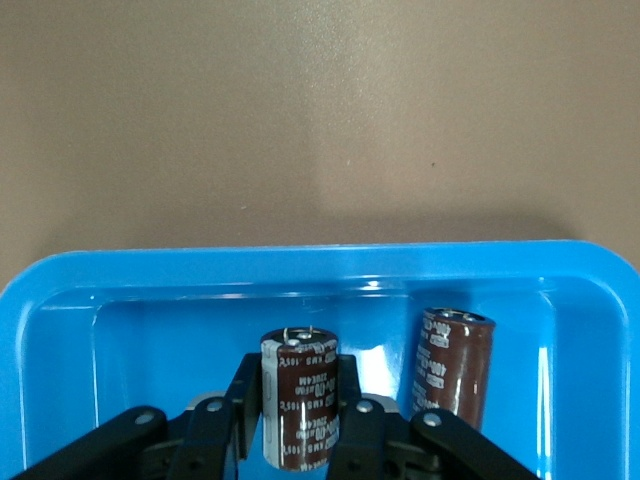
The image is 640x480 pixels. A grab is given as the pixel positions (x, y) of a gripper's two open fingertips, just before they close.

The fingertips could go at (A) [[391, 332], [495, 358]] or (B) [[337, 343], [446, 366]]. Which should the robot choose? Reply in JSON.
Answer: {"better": "A", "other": "finger_hits_object"}

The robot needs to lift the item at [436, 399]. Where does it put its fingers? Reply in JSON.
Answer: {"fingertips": [[388, 352], [496, 361]]}

